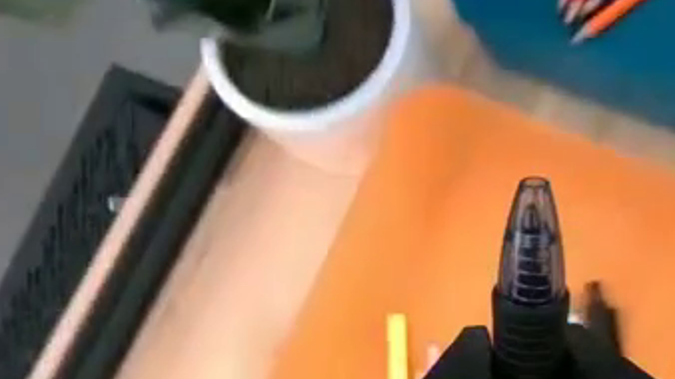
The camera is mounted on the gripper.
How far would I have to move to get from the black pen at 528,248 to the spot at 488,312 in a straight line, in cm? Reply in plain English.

Roughly 23.1 centimetres in a straight line.

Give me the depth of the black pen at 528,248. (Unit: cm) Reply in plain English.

Close to 8.1 centimetres.

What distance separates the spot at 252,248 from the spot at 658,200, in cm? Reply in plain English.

Just about 20.5 centimetres.

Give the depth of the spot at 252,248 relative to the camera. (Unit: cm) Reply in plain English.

The camera is 35.2 centimetres from the spot at 252,248.

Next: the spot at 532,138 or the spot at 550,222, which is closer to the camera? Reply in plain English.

The spot at 550,222 is closer to the camera.

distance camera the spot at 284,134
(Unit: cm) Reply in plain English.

Depth: 28.8 centimetres.

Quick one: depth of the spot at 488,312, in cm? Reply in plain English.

30.1 centimetres from the camera.

